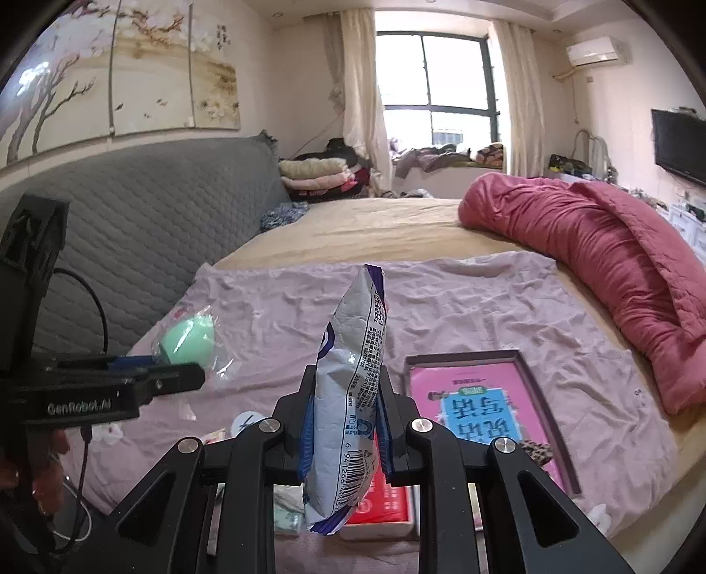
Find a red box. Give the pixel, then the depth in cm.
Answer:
(384, 504), 20.6 cm

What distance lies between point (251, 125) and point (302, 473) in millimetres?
2388

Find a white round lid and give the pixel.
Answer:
[246,421]

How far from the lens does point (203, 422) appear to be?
39.0 centimetres

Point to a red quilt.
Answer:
(618, 265)

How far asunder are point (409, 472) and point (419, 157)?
10.270ft

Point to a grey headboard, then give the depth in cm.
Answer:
(133, 230), 64.6 cm

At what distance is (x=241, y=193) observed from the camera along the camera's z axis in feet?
4.299

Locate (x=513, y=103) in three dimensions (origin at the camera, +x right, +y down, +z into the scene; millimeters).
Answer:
(1792, -2159, 1948)

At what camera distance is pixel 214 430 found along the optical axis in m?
0.379

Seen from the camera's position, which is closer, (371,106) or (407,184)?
(371,106)

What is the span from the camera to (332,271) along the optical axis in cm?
82.4

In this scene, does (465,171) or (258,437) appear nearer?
(258,437)

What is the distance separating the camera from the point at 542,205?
0.817 meters

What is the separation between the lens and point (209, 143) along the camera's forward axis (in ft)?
3.743

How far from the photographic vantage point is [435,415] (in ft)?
1.237

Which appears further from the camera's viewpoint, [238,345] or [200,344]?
[238,345]

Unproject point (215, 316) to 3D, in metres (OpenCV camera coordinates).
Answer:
(-0.362, 0.040, 0.684)

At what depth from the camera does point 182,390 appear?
14.2 cm

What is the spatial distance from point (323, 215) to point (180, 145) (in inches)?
35.89

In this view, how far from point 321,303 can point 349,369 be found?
601 mm
